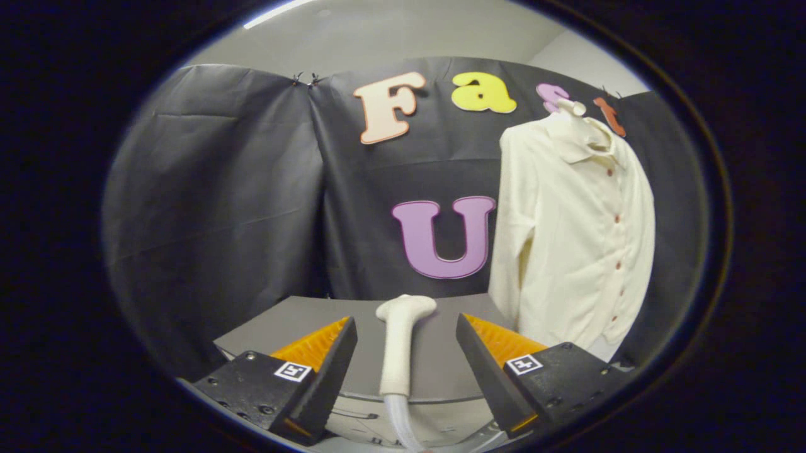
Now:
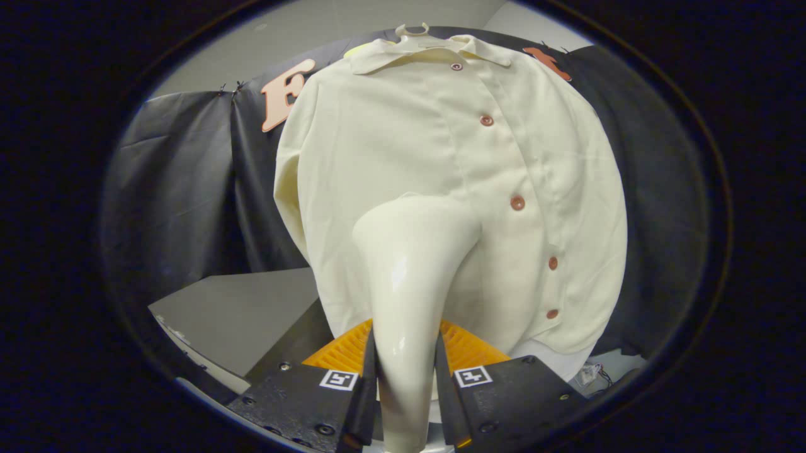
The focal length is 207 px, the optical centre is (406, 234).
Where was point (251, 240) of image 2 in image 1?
[338, 260]
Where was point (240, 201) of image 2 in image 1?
[329, 216]
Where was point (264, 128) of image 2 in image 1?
[364, 140]
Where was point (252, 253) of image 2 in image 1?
[336, 273]
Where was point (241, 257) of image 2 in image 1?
[321, 276]
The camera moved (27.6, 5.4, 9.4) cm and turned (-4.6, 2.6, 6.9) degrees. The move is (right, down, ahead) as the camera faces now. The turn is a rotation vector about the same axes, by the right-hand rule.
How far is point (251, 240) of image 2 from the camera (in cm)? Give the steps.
Match in image 1: (338, 260)
Lens distortion: too large to triangulate
Estimated depth ~ 55.2 cm
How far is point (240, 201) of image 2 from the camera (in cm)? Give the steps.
Match in image 1: (329, 216)
Lens distortion: too large to triangulate
Estimated depth ~ 52.2 cm
